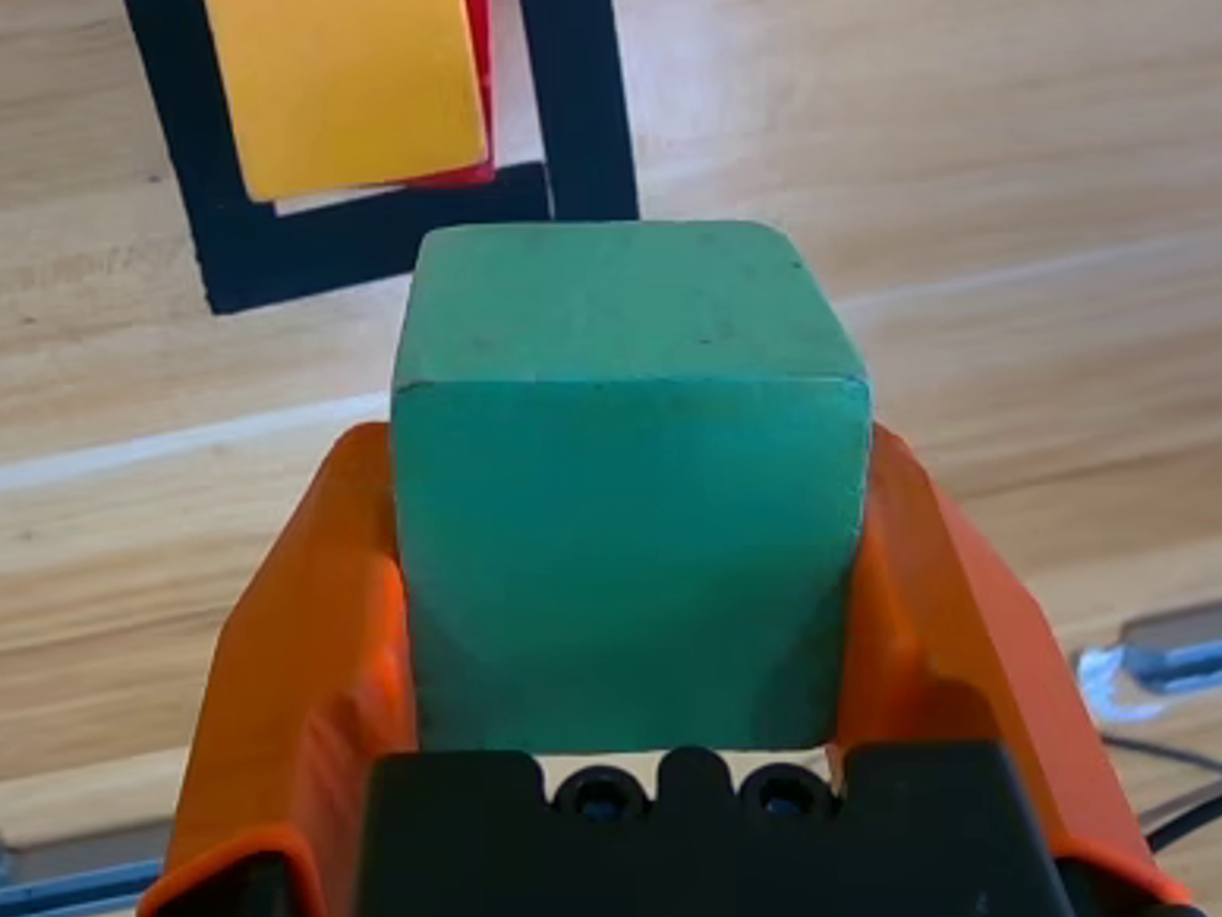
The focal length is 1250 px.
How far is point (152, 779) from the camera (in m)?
0.339
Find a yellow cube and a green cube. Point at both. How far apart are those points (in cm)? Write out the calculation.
Yellow cube: at (341, 45), depth ≈ 18.7 cm
Green cube: at (625, 480), depth ≈ 10.8 cm
Difference across the image ≈ 7.0 cm
Depth difference = 18.7 - 10.8 = 7.9 cm
Distance = sqrt(difference across the image^2 + depth difference^2) = sqrt(7.0^2 + 7.9^2) = 10.6 cm
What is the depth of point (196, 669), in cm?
32.5
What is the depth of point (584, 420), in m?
0.106
